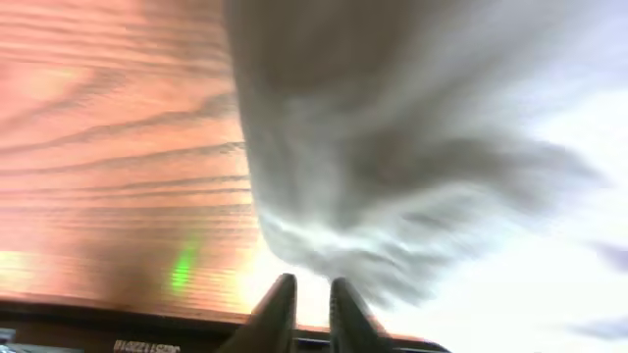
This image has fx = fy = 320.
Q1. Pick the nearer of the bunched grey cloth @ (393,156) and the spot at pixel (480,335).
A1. The bunched grey cloth @ (393,156).

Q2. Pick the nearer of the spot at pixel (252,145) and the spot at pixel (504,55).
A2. The spot at pixel (504,55).

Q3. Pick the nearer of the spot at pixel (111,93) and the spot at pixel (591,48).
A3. The spot at pixel (591,48).

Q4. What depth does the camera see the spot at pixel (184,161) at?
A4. Roughly 11.3 centimeters.

